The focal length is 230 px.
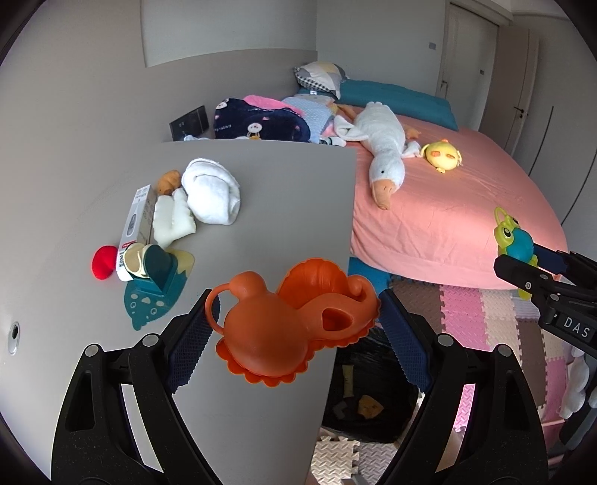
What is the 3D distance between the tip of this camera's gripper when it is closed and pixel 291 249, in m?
0.117

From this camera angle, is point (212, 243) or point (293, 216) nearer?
point (212, 243)

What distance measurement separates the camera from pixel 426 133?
1.280 m

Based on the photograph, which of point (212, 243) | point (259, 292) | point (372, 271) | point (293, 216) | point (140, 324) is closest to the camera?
point (259, 292)

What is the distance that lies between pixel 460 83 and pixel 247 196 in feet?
14.540

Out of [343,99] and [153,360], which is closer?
[153,360]

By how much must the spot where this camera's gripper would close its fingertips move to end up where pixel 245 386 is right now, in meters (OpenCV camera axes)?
(-0.042, 0.080, 0.017)

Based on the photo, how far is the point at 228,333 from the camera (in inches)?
3.33

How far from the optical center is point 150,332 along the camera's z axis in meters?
0.171

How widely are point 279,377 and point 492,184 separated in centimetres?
138.3

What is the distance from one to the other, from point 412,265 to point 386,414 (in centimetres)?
64.8

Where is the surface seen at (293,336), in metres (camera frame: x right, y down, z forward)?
(-0.002, 0.039, 0.085)

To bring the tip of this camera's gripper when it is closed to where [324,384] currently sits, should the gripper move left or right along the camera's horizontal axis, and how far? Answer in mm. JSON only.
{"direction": "right", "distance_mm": 20}

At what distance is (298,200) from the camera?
30.3 centimetres

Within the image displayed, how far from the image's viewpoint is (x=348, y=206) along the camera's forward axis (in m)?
0.295

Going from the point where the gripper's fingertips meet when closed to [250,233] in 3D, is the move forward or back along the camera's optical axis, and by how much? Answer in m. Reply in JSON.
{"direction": "forward", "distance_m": 0.130}

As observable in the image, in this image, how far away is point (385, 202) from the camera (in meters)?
0.731

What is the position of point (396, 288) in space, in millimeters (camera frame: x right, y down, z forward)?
(466, 242, 1028)

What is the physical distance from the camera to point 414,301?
0.971 meters

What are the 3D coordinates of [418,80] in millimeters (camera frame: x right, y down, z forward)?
(1458, -1941, 2053)

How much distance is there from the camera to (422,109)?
4.830ft

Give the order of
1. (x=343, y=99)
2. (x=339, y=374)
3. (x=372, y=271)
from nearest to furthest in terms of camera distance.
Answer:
(x=339, y=374) < (x=372, y=271) < (x=343, y=99)

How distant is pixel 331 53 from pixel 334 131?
2.031 m

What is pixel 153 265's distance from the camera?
0.188m

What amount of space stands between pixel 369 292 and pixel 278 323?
4.6cm

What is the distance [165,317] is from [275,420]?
0.136m

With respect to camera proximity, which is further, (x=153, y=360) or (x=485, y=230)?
(x=485, y=230)
